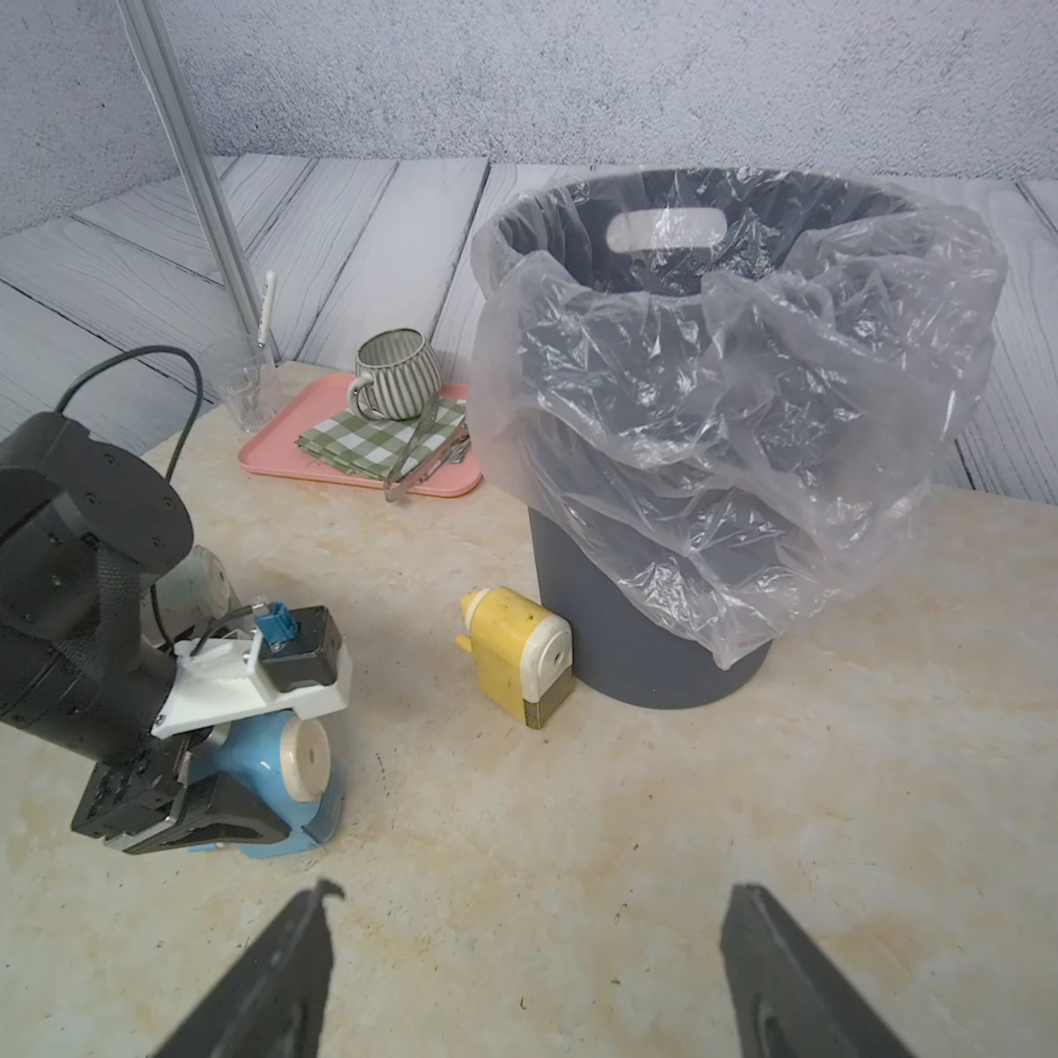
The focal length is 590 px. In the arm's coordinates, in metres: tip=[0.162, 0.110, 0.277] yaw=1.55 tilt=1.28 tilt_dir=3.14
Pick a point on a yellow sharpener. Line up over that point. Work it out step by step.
Yellow sharpener: at (519, 637)
Where the gripper would land: below the picture
Error right in the picture ≈ -0.026 m
Error up in the picture ≈ 0.214 m
Picture right, in the arm's axes = (cos(yaw), sin(yaw)) = (cos(1.55), sin(1.55)) = (0.021, 1.000)
Picture up, in the arm's axes = (-sin(yaw), cos(yaw)) = (-1.000, 0.021)
Move = error right × picture right + error up × picture up = -0.026 × (0.021, 1.000) + 0.214 × (-1.000, 0.021) = (-0.215, -0.022) m
Target = tip + move = (0.162, 0.110) + (-0.215, -0.022) = (-0.053, 0.088) m
Distance to move = √((-0.215)² + (-0.022)²) = 0.216 m
Lined up already (within 0.02 m)? 0.216 ≥ 0.02, so no
